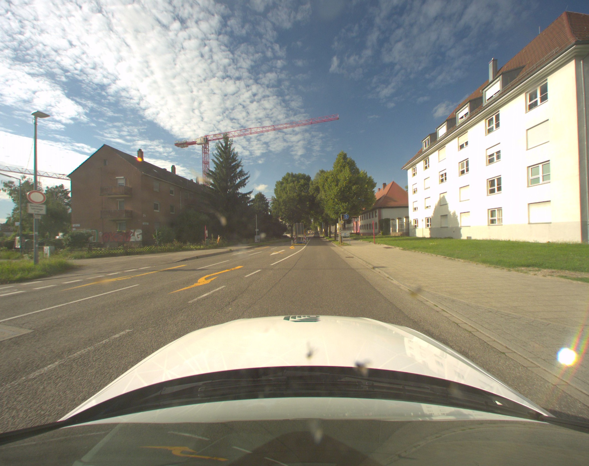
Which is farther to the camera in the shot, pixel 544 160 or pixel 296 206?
pixel 296 206

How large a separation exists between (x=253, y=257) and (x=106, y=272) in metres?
7.17

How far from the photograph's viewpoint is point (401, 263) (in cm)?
1033

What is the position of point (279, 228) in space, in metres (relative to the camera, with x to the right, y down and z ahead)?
(-5.65, -0.90, 63.97)

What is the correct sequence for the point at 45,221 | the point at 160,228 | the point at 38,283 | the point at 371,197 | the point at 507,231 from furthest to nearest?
1. the point at 45,221
2. the point at 160,228
3. the point at 371,197
4. the point at 507,231
5. the point at 38,283

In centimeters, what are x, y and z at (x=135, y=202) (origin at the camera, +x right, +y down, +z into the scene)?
(-2028, -355, 2741)

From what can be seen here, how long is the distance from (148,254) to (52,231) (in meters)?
37.4

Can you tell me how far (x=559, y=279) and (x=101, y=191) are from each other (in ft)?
123

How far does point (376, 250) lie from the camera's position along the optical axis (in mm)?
17467

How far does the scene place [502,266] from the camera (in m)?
8.03

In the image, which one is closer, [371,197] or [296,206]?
[371,197]

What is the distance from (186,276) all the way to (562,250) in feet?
57.8

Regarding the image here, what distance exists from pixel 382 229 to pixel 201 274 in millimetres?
49063

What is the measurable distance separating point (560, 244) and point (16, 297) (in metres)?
24.3

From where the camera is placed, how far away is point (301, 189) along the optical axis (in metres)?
49.0

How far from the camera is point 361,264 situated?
10.8 meters

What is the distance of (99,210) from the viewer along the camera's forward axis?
2769cm

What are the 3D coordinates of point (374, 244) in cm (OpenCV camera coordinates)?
(833, 136, 2418)

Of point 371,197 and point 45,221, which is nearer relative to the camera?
point 371,197

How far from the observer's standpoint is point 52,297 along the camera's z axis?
229 inches

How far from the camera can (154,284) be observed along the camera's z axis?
23.1 feet

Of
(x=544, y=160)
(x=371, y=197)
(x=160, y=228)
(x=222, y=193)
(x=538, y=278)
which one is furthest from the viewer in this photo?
(x=222, y=193)

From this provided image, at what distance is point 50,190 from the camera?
205 ft
